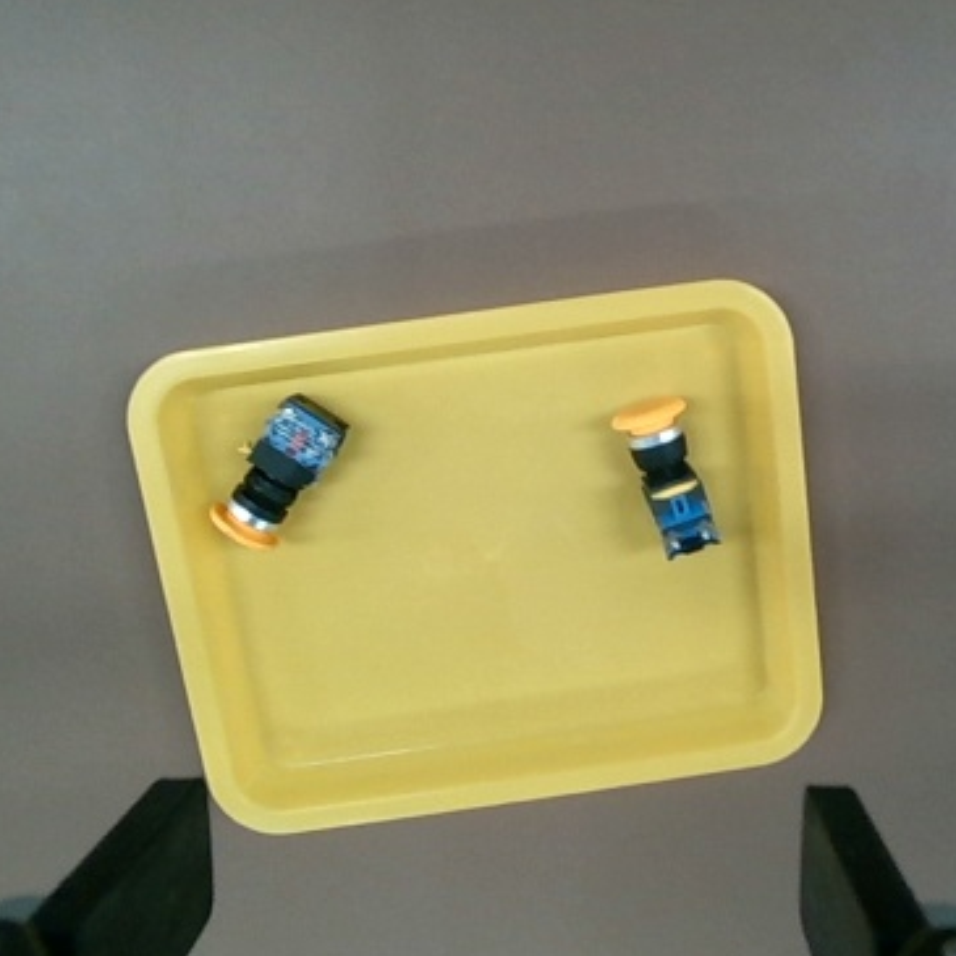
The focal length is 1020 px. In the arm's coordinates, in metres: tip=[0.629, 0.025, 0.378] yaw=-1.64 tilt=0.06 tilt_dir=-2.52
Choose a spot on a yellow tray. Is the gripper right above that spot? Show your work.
Yellow tray: pixel (478, 648)
Going straight down, the gripper lands at: (530, 439)
Error right in the image ≈ -0.032 m
Error up in the image ≈ -0.116 m
Image right, in the arm's axes = (cos(yaw), sin(yaw)) = (cos(-1.64), sin(-1.64)) = (-0.069, -0.998)
Image up, in the arm's axes = (-sin(yaw), cos(yaw)) = (0.998, -0.069)
Move = error right · image right + error up · image up = -0.032 · (-0.069, -0.998) + (-0.116) · (0.998, -0.069) = (-0.114, 0.040) m
Goal = tip + move = (0.629, 0.025) + (-0.114, 0.040) = (0.515, 0.065) m
Length of the move = √((-0.114)² + 0.040²) = 0.121 m
Lined up (within 0.02 m)? 0.121 ≥ 0.02, so no
